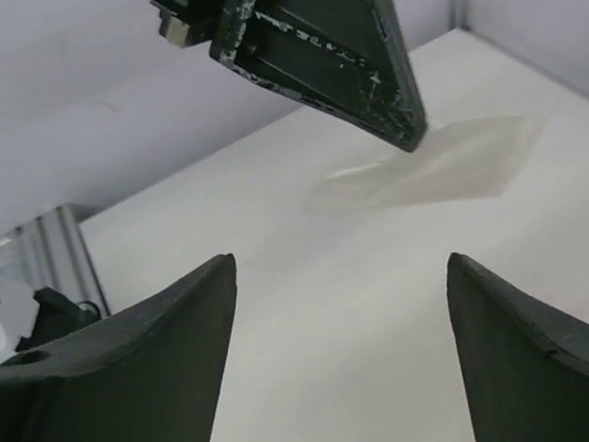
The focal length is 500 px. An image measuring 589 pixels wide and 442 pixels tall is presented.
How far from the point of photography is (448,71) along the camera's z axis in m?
0.789

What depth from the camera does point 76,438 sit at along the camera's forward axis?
65mm

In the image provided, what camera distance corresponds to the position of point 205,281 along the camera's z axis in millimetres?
122

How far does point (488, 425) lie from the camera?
0.105m

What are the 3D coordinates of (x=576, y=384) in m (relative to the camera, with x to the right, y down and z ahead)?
(0.038, 0.022, 0.063)

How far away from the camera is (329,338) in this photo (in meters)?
0.539

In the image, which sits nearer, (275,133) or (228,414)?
(228,414)

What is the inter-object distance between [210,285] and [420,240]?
1.636 ft

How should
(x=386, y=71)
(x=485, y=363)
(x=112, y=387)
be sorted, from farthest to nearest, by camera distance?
(x=386, y=71)
(x=485, y=363)
(x=112, y=387)

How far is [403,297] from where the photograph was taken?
0.549 meters

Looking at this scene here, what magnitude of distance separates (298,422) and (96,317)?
0.254 metres

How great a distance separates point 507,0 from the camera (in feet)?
2.504

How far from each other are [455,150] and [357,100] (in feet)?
1.711

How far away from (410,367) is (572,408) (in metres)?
0.458

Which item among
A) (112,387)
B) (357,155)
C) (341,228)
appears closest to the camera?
(112,387)

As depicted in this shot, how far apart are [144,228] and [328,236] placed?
0.850ft

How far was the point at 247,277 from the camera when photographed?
615mm

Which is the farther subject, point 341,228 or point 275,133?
point 275,133

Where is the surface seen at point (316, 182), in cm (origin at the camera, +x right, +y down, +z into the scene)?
(3.2, -5.3, 69.0)

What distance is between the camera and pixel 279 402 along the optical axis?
50.8 centimetres

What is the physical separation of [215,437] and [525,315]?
1.541 ft

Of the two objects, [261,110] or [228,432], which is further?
[261,110]

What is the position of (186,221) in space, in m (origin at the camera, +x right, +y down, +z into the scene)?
(-0.145, 0.000, 0.699)
